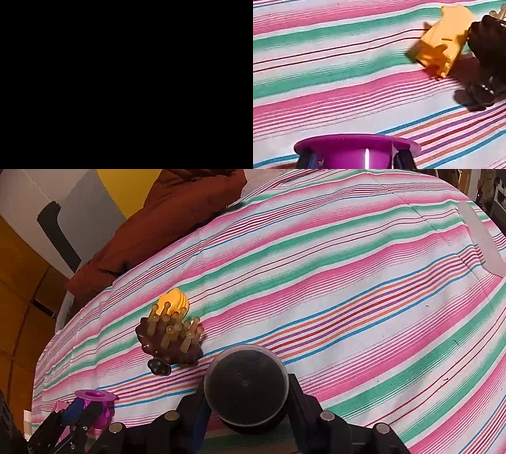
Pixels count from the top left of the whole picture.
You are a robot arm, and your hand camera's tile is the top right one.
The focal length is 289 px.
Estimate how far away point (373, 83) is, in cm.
19.4
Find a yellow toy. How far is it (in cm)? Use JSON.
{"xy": [444, 41], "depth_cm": 19.6}
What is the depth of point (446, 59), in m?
0.191
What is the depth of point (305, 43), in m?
0.216
